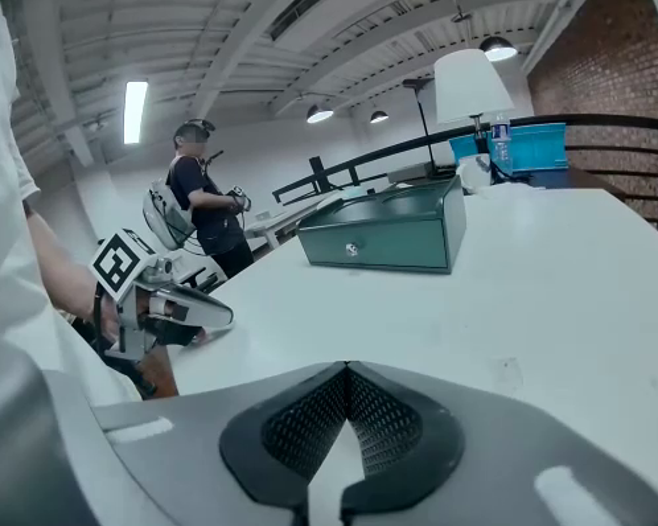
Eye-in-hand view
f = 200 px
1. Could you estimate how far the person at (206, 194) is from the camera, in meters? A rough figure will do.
1.08
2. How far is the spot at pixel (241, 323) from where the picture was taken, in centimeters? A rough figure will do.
28
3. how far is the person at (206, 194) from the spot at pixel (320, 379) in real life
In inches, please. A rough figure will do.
52
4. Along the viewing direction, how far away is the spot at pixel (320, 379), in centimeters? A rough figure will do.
8
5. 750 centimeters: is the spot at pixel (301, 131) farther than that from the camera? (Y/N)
N
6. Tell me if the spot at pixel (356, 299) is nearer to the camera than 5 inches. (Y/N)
N
